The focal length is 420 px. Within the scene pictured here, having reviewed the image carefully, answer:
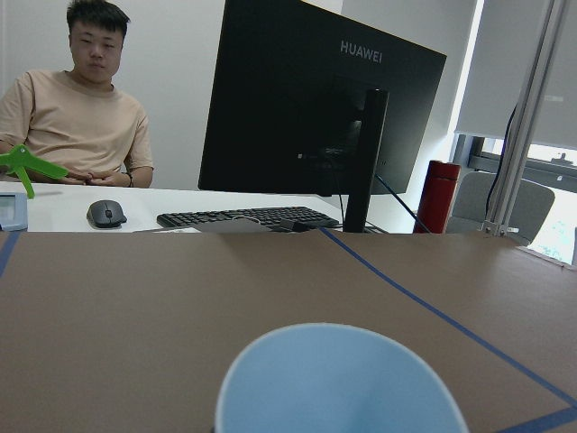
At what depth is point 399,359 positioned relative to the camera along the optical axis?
7.66 inches

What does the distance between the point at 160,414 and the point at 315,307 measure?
0.629ft

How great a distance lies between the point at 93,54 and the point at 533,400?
1587 millimetres

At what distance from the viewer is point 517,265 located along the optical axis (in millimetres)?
640

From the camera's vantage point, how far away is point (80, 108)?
1475 millimetres

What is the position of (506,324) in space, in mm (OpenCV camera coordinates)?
(225, 113, 429)

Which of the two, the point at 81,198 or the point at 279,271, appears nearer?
the point at 279,271

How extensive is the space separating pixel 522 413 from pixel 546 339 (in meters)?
0.15

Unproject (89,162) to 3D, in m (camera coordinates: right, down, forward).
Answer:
(-0.691, -0.181, 1.444)

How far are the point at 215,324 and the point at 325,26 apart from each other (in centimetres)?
54.8

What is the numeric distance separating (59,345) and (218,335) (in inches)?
4.37

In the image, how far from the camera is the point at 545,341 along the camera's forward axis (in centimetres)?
40.6

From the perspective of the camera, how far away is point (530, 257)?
699 millimetres

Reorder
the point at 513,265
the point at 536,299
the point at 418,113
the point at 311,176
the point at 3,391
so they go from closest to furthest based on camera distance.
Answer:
the point at 3,391
the point at 536,299
the point at 513,265
the point at 311,176
the point at 418,113

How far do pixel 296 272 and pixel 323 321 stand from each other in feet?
0.35

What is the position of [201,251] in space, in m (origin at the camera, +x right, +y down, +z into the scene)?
(-0.105, 0.044, 0.499)

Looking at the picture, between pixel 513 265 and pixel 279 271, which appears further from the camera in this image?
pixel 513 265

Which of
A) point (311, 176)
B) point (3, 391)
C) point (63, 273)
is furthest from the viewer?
point (311, 176)

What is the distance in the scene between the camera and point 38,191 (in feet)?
3.25

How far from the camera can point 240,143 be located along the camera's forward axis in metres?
0.68

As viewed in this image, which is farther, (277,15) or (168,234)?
(277,15)

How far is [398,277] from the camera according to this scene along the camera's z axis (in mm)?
515

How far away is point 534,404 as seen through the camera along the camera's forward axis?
0.994 ft
